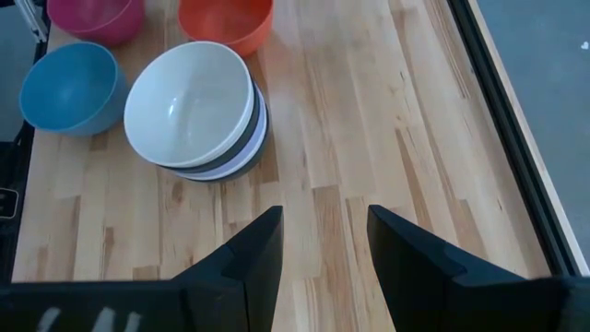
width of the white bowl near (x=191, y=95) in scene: 15 centimeters
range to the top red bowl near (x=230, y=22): 52 centimeters
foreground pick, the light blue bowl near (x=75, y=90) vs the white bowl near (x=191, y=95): The white bowl
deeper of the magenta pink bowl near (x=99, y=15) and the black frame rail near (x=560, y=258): The magenta pink bowl
